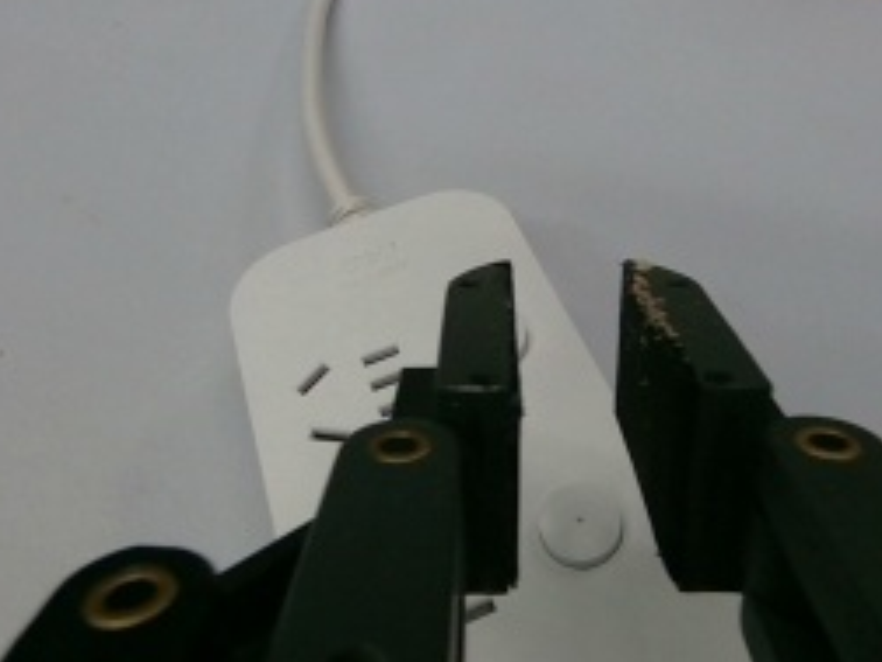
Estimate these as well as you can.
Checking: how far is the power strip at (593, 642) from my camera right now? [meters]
approximately 0.118 meters
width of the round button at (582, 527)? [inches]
approximately 0.5 inches
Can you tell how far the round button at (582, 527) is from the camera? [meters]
approximately 0.129 meters
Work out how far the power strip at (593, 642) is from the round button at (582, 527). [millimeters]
approximately 18 millimeters
